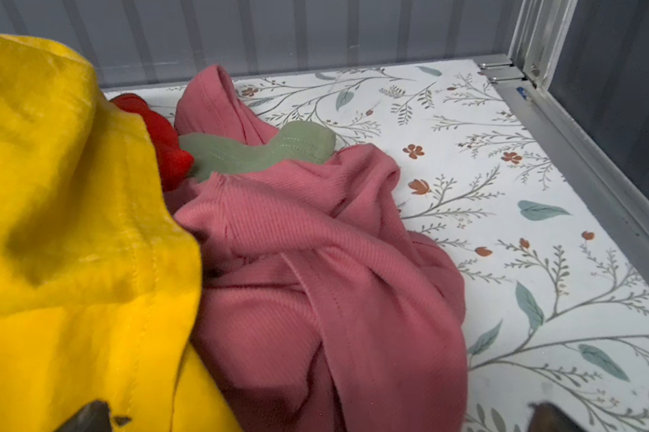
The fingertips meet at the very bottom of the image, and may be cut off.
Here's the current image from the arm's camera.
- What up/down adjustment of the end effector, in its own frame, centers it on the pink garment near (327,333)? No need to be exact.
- It's 3 cm down.
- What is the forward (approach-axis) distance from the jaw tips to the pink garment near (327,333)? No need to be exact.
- The pink garment near (327,333) is 6 cm ahead.
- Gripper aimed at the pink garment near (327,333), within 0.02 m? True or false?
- False
